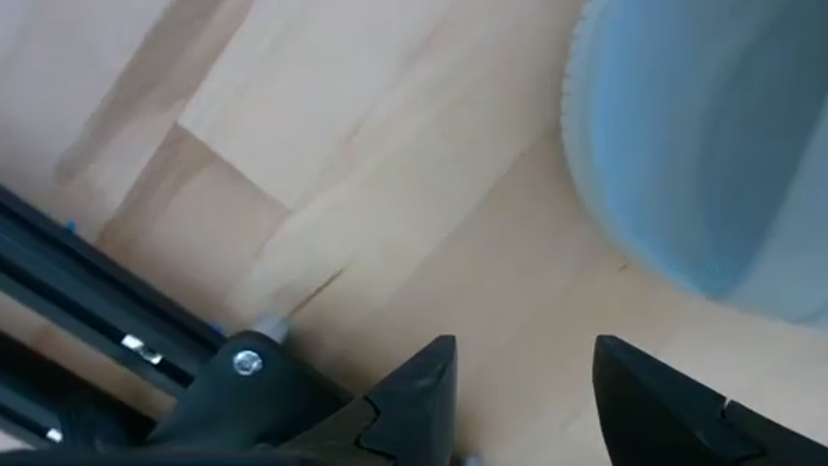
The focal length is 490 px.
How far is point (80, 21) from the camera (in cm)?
15.4
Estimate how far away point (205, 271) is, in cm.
18.5
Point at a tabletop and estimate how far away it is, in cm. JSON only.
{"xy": [357, 176], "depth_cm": 17.4}
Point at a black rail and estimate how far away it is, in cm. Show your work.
Pixel: (85, 321)
Edge pixels: (57, 324), (102, 255)
Apparent span = sqrt((102 - 57)^2 + (324 - 255)^2) = 82 px
True span ≈ 2.7 cm
Distance = focal length * true span / apparent span = 490 * 2.7 / 82 = 16.1 cm
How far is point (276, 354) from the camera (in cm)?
16.6
